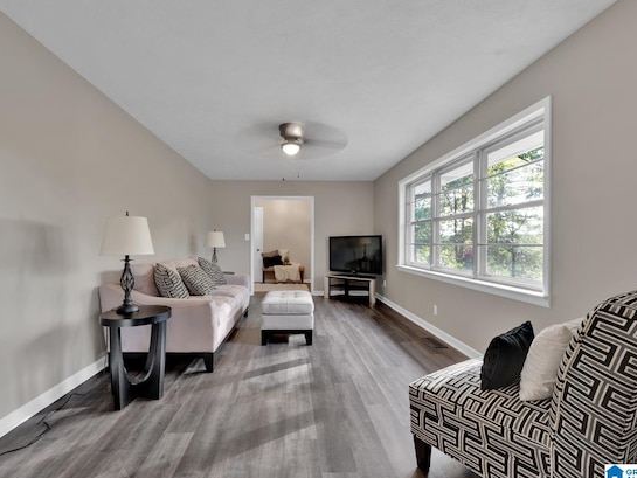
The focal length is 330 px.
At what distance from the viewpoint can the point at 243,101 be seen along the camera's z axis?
292cm

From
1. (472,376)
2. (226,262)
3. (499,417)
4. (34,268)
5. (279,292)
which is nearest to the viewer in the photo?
(499,417)

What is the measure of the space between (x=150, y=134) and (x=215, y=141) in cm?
77

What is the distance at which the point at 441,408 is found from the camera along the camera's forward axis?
1523mm

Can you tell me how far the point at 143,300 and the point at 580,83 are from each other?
3496mm

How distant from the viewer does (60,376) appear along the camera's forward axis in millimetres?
2221

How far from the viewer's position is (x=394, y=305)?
5.51 m

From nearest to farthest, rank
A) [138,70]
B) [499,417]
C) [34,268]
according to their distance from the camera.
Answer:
1. [499,417]
2. [34,268]
3. [138,70]

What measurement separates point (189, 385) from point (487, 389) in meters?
2.09

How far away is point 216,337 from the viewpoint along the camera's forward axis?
2.84 m

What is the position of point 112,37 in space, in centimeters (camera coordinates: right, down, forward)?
(-131, -127, 198)

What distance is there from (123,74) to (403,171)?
3966 millimetres

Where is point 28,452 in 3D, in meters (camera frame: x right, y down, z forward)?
(-1.56, 1.15, 1.64)

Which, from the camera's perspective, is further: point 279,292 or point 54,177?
point 279,292

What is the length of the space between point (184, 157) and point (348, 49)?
3.47m

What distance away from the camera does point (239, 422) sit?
2007 mm

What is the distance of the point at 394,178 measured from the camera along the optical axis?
5.63m

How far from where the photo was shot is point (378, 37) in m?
2.08

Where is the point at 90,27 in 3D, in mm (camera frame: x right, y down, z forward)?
(-1381, -1279, 1877)

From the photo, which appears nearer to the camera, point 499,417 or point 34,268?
point 499,417

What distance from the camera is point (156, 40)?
2010mm

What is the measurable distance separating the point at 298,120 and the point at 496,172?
6.44 ft

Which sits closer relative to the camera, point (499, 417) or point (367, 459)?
point (499, 417)
